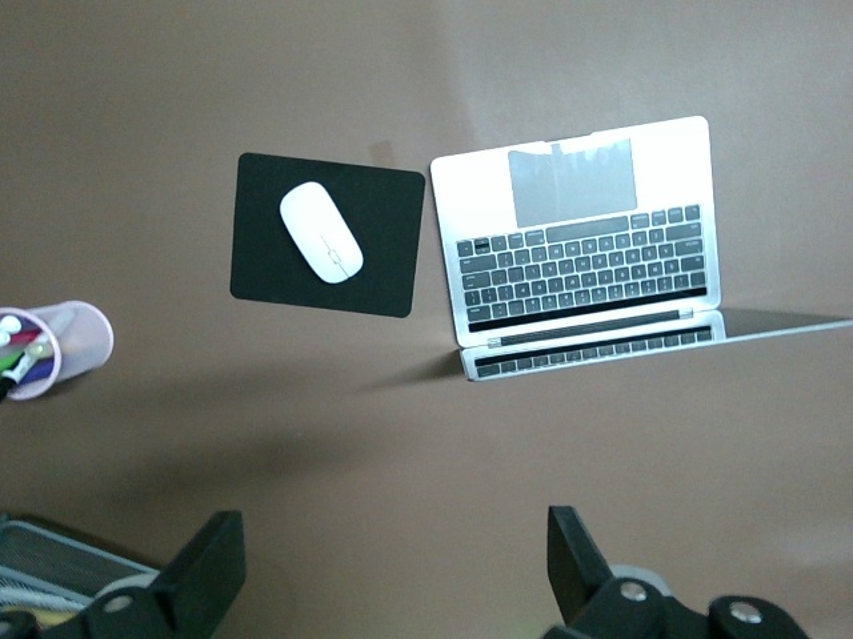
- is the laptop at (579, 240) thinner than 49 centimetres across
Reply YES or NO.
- YES
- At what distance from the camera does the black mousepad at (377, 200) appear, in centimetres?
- 57.1 centimetres
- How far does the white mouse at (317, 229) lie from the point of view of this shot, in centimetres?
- 55.3 centimetres
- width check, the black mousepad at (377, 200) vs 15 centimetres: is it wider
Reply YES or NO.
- YES
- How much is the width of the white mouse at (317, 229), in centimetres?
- 5.7 centimetres
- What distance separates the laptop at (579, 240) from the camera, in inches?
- 22.4 inches
